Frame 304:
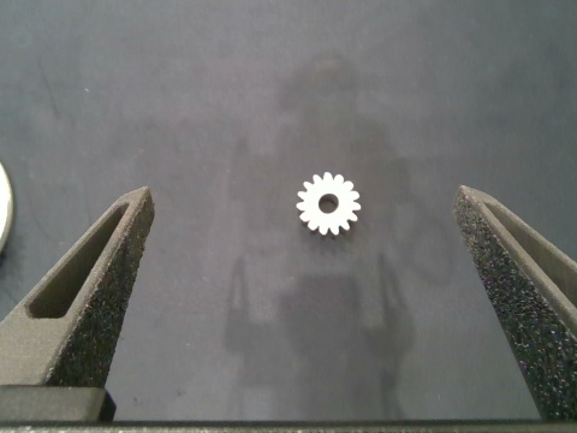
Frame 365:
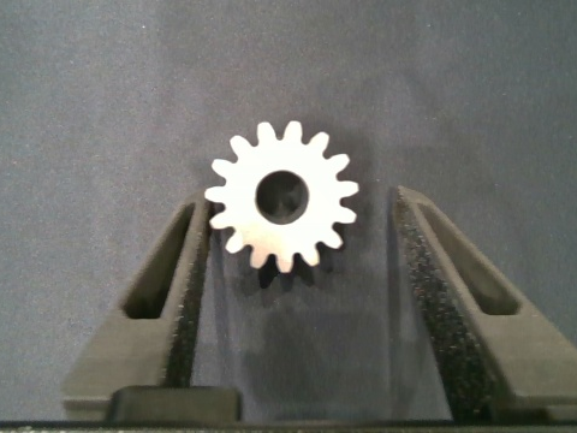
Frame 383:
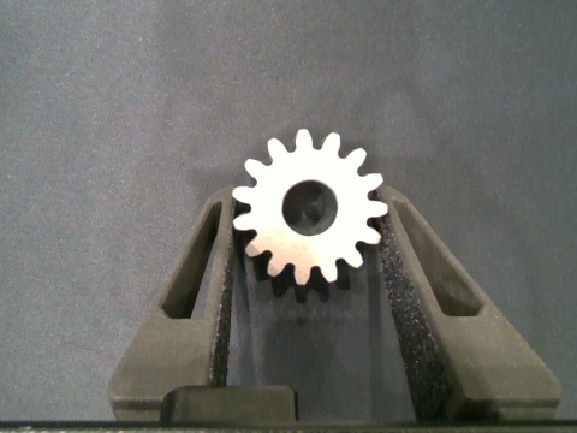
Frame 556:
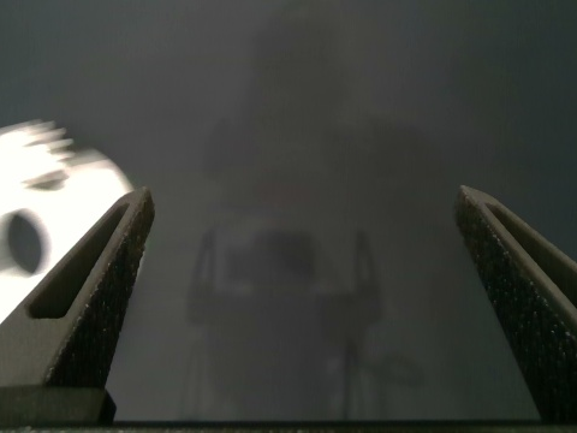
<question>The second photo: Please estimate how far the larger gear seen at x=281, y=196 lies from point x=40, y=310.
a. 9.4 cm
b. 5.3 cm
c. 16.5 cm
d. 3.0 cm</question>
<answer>a.</answer>
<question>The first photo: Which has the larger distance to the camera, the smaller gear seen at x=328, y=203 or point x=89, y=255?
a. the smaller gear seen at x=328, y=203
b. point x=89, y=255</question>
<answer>a.</answer>
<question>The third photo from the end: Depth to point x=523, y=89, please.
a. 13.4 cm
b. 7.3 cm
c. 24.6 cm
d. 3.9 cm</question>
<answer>a.</answer>
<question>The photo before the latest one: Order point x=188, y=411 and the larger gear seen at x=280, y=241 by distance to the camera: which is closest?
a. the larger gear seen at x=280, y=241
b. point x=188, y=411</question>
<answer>b.</answer>
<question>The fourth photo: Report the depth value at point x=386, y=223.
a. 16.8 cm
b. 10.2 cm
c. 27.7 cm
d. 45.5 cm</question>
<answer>c.</answer>
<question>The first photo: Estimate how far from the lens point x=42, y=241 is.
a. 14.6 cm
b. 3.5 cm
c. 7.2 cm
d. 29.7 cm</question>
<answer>d.</answer>
